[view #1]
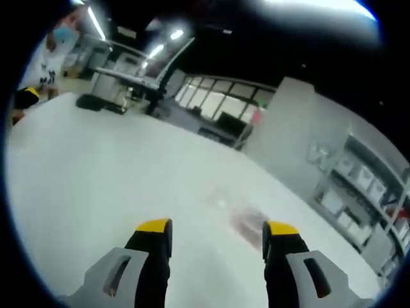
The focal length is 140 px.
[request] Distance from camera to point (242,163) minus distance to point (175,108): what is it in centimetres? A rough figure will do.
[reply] -167
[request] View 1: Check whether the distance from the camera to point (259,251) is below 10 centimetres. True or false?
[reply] false
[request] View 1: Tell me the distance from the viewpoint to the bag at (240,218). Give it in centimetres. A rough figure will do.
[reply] 24
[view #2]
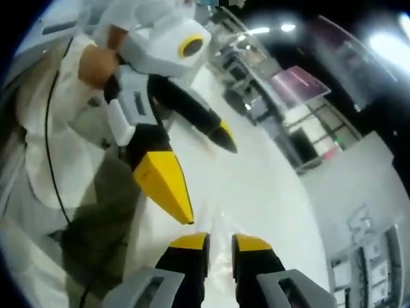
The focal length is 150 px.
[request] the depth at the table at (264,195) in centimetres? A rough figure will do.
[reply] 30
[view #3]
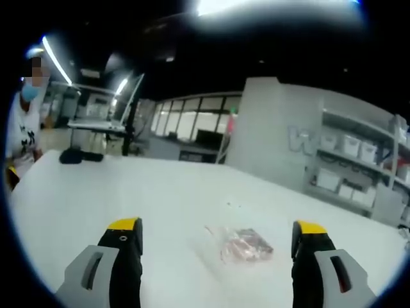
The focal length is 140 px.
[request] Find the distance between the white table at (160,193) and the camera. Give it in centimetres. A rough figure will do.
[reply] 34
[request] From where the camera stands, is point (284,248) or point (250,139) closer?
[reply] point (284,248)
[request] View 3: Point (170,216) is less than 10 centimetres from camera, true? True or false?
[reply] false
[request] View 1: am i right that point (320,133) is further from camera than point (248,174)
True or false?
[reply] true
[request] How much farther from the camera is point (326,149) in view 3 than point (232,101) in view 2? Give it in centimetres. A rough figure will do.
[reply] 129
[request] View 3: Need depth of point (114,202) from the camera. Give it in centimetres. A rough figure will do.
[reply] 21
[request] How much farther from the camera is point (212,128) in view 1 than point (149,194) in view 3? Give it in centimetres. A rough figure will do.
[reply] 202
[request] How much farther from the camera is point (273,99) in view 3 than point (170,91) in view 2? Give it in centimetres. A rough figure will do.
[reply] 228
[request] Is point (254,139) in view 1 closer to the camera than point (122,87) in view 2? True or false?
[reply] false
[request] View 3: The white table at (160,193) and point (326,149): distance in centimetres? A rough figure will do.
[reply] 255
